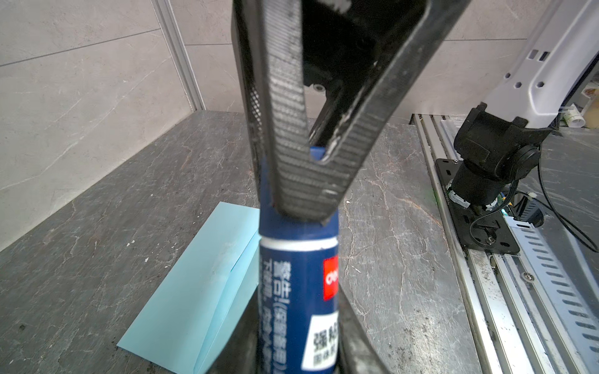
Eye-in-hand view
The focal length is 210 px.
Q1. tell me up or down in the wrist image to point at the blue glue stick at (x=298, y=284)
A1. Go up.

